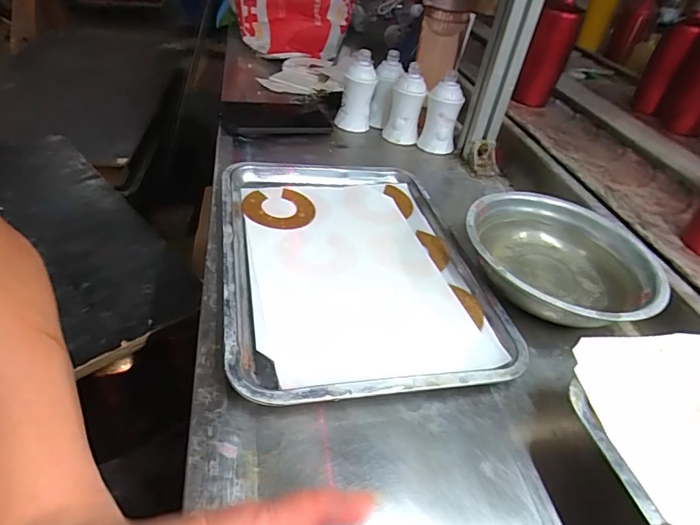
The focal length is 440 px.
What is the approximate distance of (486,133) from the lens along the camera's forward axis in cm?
69.7

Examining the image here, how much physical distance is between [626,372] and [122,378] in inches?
21.90

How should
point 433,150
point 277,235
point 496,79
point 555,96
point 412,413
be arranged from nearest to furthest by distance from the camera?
point 412,413
point 277,235
point 496,79
point 433,150
point 555,96

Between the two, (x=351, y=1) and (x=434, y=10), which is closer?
(x=434, y=10)

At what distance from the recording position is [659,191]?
68.5 centimetres

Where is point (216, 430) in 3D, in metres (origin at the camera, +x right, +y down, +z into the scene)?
(-0.091, 0.114, 0.303)

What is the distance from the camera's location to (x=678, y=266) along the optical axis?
51.0 cm

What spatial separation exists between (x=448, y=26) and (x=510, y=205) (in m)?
0.370

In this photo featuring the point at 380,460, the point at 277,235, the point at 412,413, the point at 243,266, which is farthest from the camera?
the point at 277,235

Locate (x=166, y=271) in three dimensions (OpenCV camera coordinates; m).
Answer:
(-0.262, 0.013, 0.634)

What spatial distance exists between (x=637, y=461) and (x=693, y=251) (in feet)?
1.190

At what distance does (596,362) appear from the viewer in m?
0.341

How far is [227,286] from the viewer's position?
0.389m

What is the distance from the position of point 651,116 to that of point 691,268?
61.5 cm

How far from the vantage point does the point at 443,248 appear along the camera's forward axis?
19.90 inches

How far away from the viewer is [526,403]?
0.372 meters

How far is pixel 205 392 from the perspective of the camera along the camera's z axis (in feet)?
1.067

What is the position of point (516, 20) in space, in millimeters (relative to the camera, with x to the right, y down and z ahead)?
(212, -308, 567)

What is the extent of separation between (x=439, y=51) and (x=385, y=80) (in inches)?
4.96

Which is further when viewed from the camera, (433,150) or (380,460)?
(433,150)

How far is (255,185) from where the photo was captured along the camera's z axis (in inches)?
21.95

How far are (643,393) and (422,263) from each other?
23.2 cm

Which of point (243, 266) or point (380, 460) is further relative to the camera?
point (243, 266)
